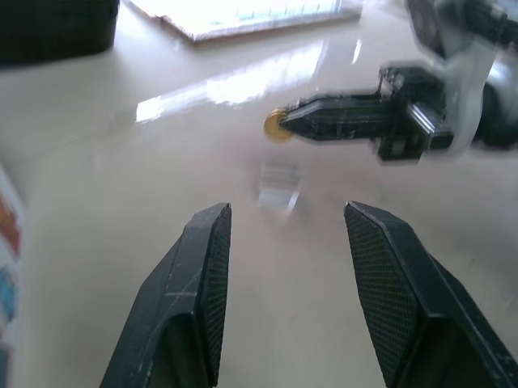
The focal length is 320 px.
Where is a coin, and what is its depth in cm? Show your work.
Position in the image: (277, 124)
Edges: (272, 111), (280, 142)
Size in the image = √((280 − 272)² + (142 − 111)²) = 32 px
Physical size ≈ 2.2 cm
Depth = focal length × physical size / size in the image = 320 × 2.2 / 32 = 22.0 cm
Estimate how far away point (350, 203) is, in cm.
10.4
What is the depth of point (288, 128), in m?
0.20
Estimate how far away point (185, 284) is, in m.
0.06
